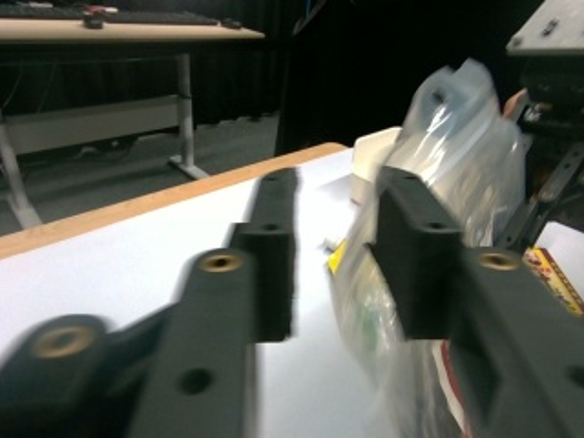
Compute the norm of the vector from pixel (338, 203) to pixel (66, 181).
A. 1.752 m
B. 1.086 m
A. 1.752 m
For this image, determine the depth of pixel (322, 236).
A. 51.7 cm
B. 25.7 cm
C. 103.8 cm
A. 51.7 cm
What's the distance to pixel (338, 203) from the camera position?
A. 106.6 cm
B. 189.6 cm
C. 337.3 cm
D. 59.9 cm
D. 59.9 cm
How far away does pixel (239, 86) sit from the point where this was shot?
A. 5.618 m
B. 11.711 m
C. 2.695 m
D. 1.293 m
C. 2.695 m
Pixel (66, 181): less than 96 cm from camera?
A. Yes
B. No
B. No
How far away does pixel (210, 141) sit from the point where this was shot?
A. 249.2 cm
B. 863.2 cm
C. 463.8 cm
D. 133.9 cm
A. 249.2 cm
